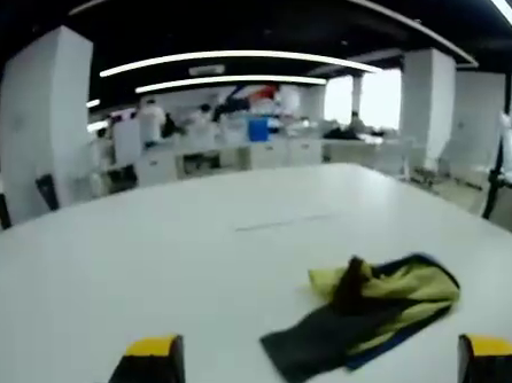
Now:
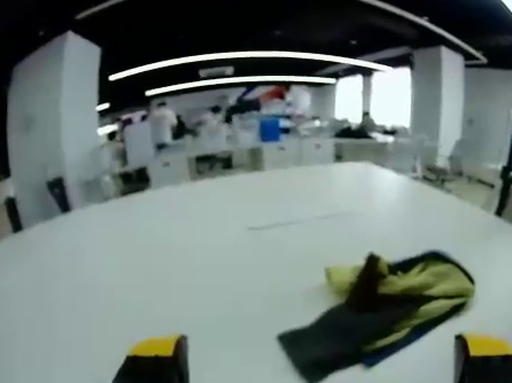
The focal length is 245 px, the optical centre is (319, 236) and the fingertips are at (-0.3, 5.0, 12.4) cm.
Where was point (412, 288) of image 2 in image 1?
[396, 291]
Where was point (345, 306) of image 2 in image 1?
[329, 309]
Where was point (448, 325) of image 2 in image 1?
[432, 328]
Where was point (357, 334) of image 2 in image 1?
[340, 337]
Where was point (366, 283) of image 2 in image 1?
[350, 286]
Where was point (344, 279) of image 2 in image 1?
[328, 281]
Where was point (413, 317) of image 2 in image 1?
[397, 320]
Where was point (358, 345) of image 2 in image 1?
[342, 348]
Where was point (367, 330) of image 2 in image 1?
[350, 333]
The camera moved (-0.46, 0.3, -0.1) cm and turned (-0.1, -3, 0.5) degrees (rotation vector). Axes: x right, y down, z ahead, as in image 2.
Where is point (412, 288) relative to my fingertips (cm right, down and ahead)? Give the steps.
Match in image 1: (396, 291)
Lens distortion: small
With the camera's turn undone = (396, 291) rotated by (0.1, 3, -0.5) degrees = (411, 291)
Shift in y = 291 − 288 = 3 px, too small to triangulate
Depth by eye ≈ 31.5 cm
Right of the camera ≈ 12.9 cm
Down from the camera ≈ 7.2 cm
Offset = (right, down, depth) − fingertips = (12.9, 7.2, 31.5) − (-0.3, 5.0, 12.4) = (13.2, 2.2, 19.1) cm
If I closed now, would that point be between the fingertips? no
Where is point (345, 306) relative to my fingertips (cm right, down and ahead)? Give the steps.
Match in image 1: (329, 309)
Lens distortion: small
With the camera's turn undone = (329, 309) rotated by (0.1, 3, -0.5) degrees = (343, 309)
Shift in y = 309 − 306 = 3 px, too small to triangulate
Depth by eye ≈ 31.6 cm
Right of the camera ≈ 3.6 cm
Down from the camera ≈ 9.4 cm
Offset = (right, down, depth) − fingertips = (3.6, 9.4, 31.6) − (-0.3, 5.0, 12.4) = (3.9, 4.4, 19.2) cm
If I closed now, would that point be between the fingertips? no
